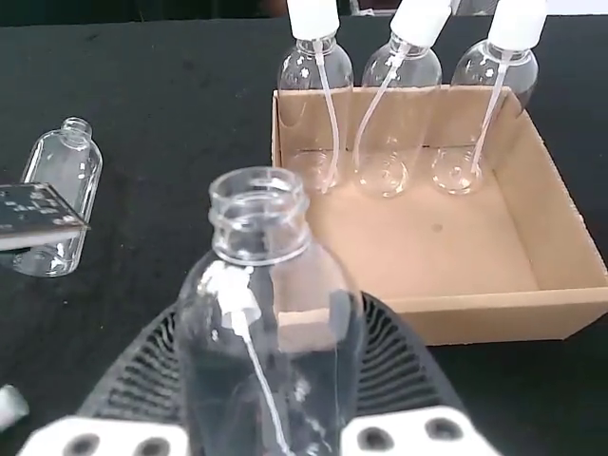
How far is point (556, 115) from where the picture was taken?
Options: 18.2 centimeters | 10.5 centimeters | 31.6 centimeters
31.6 centimeters
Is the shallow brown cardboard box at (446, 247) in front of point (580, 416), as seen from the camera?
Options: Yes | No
No
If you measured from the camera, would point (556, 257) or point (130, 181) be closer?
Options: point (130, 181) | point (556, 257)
point (556, 257)
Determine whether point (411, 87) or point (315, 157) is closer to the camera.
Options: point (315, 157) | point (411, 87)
point (411, 87)
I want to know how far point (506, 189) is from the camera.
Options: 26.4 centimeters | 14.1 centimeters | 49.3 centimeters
26.4 centimeters
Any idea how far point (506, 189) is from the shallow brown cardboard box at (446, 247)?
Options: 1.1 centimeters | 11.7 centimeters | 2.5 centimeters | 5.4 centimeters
5.4 centimeters
